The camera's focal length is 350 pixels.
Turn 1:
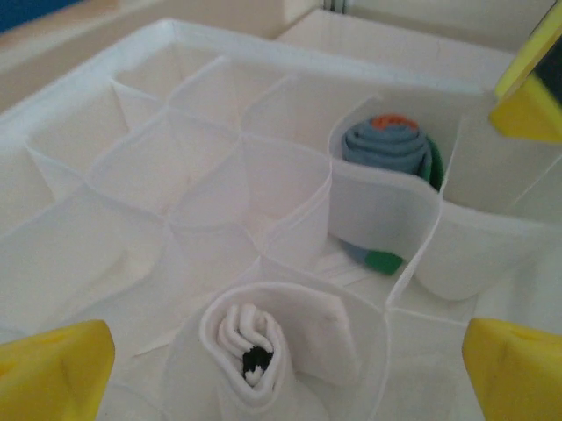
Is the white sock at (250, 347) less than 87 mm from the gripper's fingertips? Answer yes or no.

yes

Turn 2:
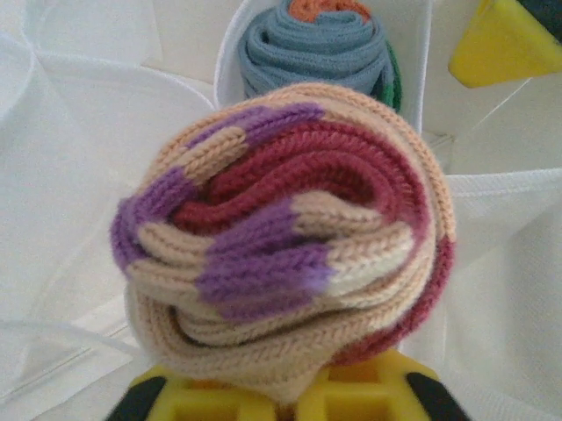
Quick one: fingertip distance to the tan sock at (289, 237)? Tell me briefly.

The Euclidean distance from the gripper fingertips to the tan sock at (289, 237) is 54 mm.

